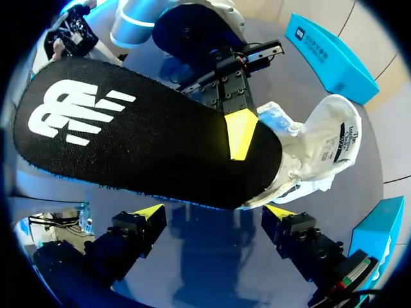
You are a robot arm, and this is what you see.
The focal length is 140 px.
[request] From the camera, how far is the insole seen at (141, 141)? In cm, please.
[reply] 6cm
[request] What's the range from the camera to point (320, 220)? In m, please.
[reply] 0.19m
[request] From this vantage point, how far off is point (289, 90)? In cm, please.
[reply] 26cm
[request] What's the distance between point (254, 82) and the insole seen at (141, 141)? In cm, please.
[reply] 29cm
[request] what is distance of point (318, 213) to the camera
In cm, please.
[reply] 19cm
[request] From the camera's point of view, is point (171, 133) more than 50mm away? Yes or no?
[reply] yes
